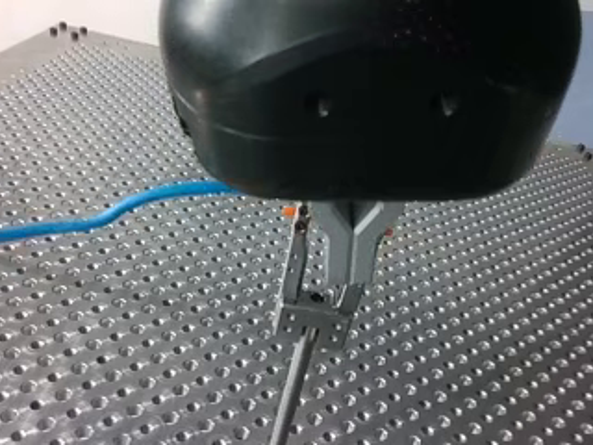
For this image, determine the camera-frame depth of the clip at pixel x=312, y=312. approximately 22.5 centimeters
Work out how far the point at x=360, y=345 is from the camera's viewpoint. approximately 39.5 centimeters
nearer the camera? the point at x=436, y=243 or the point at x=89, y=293 the point at x=89, y=293
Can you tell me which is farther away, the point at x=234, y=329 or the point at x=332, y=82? the point at x=234, y=329
